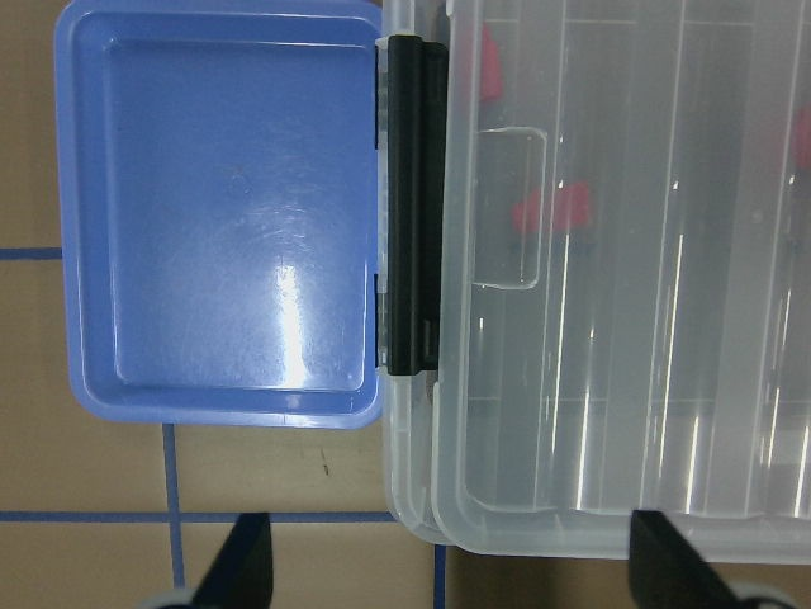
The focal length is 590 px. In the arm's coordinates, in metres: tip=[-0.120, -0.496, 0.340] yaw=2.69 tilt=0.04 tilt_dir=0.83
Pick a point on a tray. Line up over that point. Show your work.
Tray: at (227, 215)
Where the gripper would land: (434, 366)
Offset right in the picture ≈ -0.166 m
Offset up in the picture ≈ 0.087 m
Picture right, in the arm's axes = (cos(yaw), sin(yaw)) = (cos(2.69), sin(2.69)) = (-0.900, 0.436)
Picture up, in the arm's axes = (-sin(yaw), cos(yaw)) = (-0.436, -0.900)
Move = offset right * picture right + offset up * picture up = -0.166 * (-0.900, 0.436) + 0.087 * (-0.436, -0.900) = (0.111, -0.151) m
Goal = tip + move = (-0.120, -0.496) + (0.111, -0.151) = (-0.009, -0.647) m
Distance to move = sqrt(0.111^2 + (-0.151)^2) = 0.187 m
Lined up already (within 0.02 m)? 0.187 >= 0.02, so no
